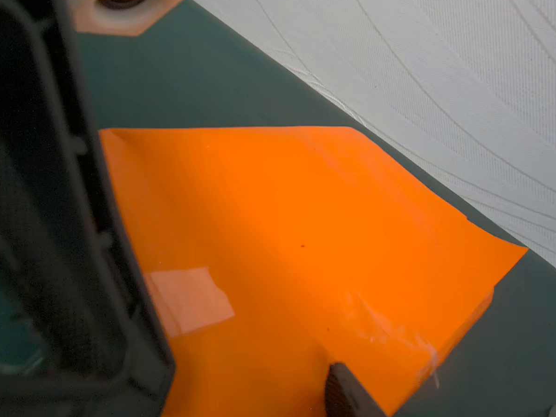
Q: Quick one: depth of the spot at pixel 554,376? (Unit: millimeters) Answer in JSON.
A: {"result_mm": 302}
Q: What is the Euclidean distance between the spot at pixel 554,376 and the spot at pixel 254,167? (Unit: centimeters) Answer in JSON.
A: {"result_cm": 31.3}
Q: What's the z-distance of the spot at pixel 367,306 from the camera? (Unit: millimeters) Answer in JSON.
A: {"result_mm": 141}
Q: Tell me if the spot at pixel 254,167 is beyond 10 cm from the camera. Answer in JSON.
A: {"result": true}
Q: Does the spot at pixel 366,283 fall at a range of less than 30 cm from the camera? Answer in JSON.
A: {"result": true}
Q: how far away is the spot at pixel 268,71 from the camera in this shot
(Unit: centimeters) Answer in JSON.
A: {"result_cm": 48.5}
